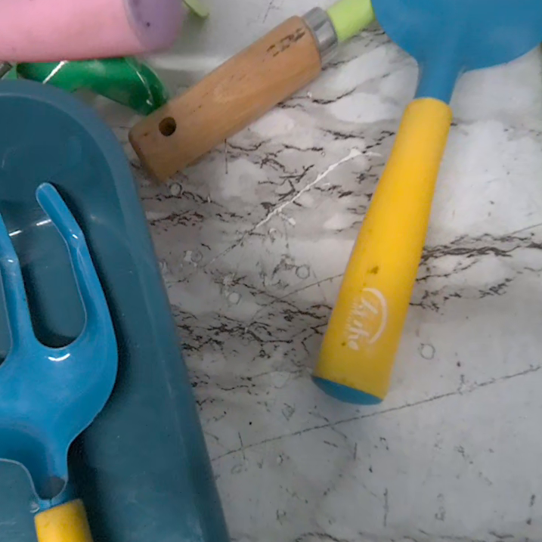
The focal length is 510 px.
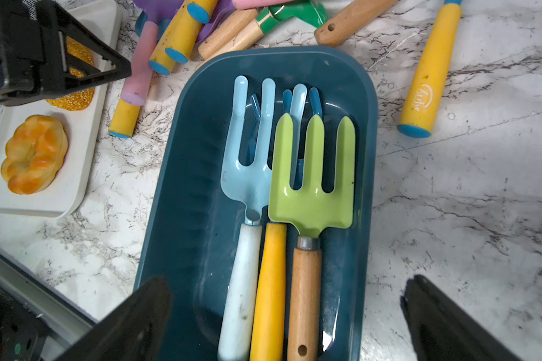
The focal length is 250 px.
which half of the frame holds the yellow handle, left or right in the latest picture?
right
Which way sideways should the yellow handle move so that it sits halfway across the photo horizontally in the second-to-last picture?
left
